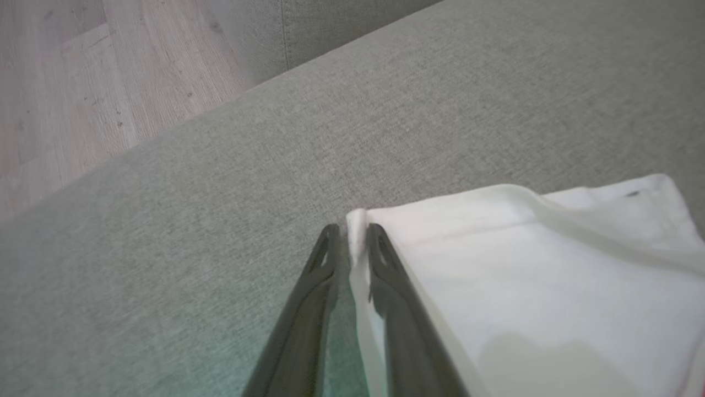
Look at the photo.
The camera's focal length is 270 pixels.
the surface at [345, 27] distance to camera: 25.0 cm
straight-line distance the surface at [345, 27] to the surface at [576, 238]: 25.4 cm
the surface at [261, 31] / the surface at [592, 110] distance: 27.3 cm
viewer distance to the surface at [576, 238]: 9.6 cm
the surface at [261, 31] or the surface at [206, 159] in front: the surface at [206, 159]
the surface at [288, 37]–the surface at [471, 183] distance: 23.8 cm
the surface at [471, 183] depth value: 10.6 cm
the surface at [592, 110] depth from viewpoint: 11.4 cm
